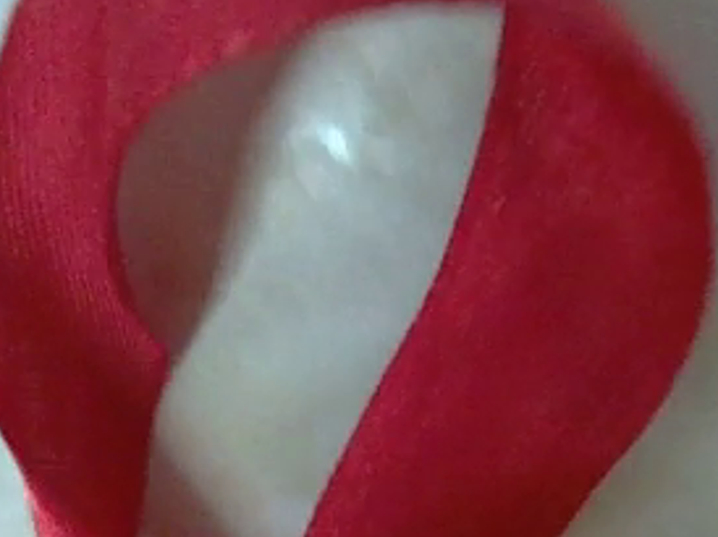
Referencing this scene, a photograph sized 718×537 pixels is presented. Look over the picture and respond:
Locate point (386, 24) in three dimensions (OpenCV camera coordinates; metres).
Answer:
(0.002, -0.016, 0.069)

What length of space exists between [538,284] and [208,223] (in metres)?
0.026

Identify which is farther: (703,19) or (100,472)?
(100,472)

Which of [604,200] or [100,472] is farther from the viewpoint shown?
[100,472]

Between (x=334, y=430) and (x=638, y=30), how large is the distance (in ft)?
0.129

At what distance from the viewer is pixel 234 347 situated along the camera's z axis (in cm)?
8.3

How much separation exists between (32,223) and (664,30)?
0.161 ft

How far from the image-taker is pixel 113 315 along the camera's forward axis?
0.084 meters

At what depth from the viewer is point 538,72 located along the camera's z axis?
0.218ft

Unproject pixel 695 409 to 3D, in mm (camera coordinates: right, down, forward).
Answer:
(25, 10, 73)

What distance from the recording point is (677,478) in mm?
76

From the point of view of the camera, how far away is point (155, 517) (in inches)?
3.68

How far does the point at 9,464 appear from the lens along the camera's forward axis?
9.6 cm

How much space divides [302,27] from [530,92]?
0.052ft

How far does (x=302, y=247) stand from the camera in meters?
0.078

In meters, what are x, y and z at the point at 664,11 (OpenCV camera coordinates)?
(0.019, -0.016, 0.064)

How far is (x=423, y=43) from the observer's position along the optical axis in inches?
2.72

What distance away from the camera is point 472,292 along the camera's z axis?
73 millimetres
